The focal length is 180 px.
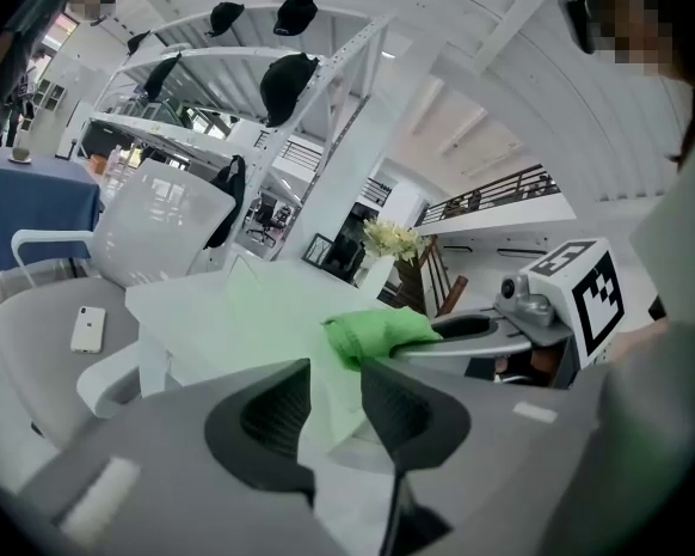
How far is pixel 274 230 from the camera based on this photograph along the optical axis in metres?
3.581

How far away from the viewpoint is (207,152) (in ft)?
1.369

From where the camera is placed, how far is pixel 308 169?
17.193ft

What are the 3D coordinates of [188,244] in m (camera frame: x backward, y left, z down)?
(-0.343, 0.386, -0.079)

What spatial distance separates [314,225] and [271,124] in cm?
51.6

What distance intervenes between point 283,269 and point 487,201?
467.4cm

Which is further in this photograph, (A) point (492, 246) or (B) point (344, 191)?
(A) point (492, 246)

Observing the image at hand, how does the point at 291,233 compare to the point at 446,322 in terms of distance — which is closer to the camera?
the point at 446,322

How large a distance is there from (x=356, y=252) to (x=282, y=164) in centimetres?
550.4

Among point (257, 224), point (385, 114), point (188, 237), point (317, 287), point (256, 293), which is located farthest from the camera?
point (257, 224)

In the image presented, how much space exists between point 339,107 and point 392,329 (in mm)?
951

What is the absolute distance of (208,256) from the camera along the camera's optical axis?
44.4 centimetres

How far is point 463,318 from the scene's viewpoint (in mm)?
162

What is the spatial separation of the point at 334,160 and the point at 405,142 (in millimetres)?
6150

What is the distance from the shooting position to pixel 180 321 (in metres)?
0.145

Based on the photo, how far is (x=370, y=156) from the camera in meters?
0.828

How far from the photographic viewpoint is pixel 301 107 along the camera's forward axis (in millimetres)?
387

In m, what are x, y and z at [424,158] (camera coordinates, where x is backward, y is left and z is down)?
(-5.228, -2.672, -4.025)

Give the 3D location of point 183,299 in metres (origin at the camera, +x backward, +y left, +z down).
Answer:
(-0.172, 0.201, 0.028)

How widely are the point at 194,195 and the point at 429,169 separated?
6.780m

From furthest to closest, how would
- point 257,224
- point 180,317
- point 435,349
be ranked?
point 257,224 > point 180,317 > point 435,349

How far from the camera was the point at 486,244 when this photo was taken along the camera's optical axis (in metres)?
3.845

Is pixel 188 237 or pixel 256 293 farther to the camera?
pixel 188 237
